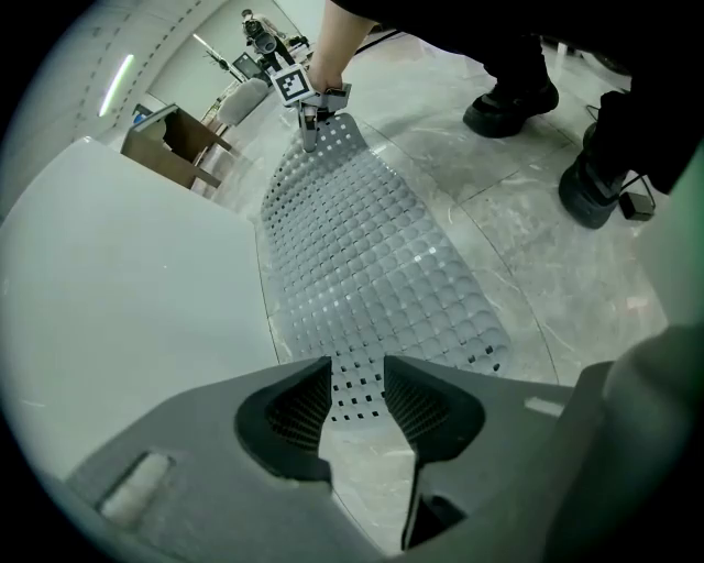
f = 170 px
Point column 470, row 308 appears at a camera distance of 213 millimetres.
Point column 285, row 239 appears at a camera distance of 413 millimetres.
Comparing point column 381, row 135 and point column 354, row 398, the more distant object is point column 381, row 135.
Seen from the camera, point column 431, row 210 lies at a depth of 275 millimetres.
